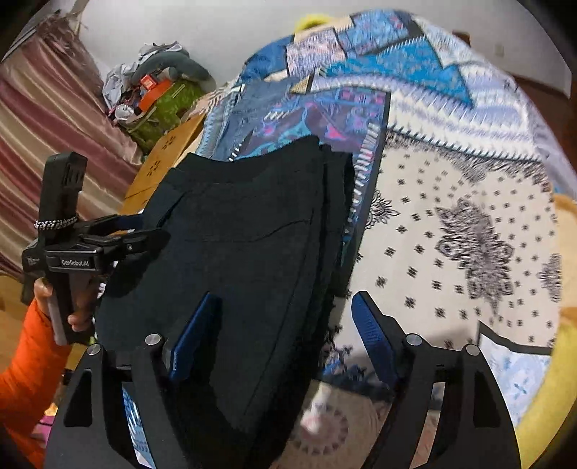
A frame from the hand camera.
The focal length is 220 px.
between point <250, 302> and point <117, 171> which is further from camera
Answer: point <117, 171>
In the actual world, point <250, 302> is how far from point <276, 361>, in inches? Number only.
Answer: 1.4
What's the camera depth reading for point <311, 229>, in inches? Number only.
Answer: 5.1
Is point <246, 319> nearer than 10 inches to the camera or not?
Answer: yes
I want to know how far point <110, 142> is from the camera. [inches] Number only.
Answer: 50.7
From where the camera sits, does point <276, 361> lie nearer than point <222, 290>?
Answer: yes
Can you measure point <246, 319> to point <117, 171>, in inches? Number only.
Answer: 72.6
